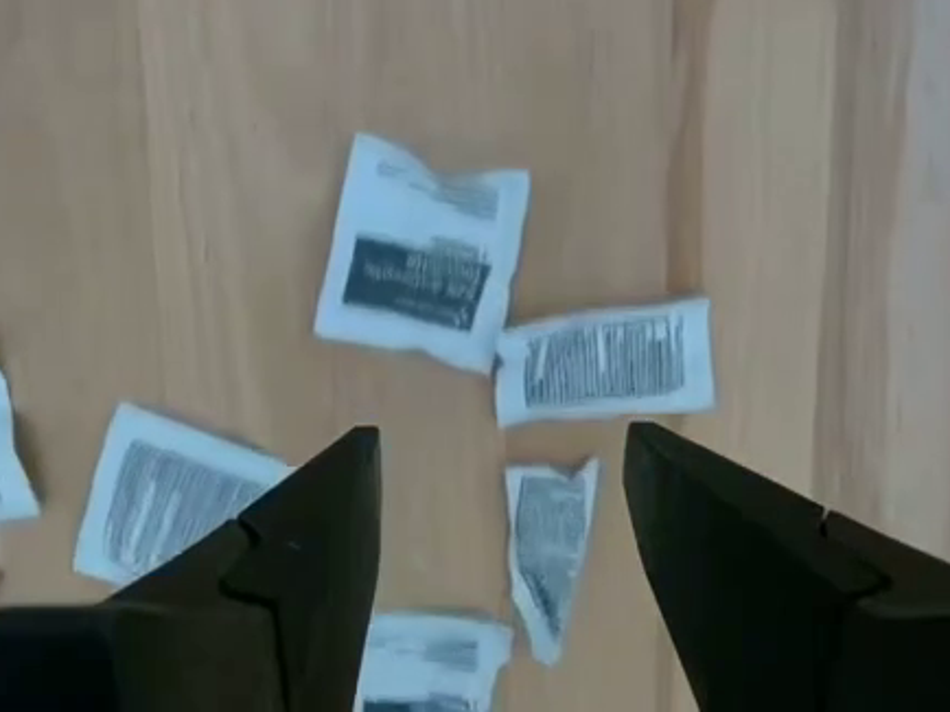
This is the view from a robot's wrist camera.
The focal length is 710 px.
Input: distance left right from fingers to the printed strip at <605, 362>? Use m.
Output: 0.038 to the right
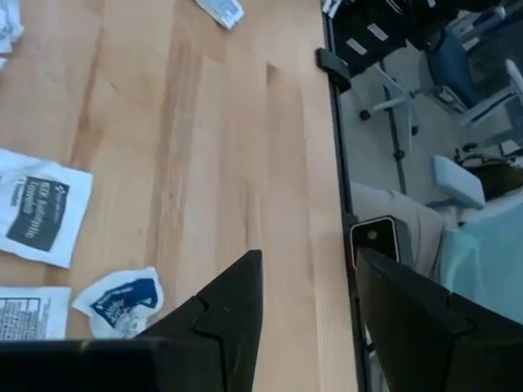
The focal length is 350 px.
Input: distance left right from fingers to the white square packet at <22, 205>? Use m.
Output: 0.130 to the left
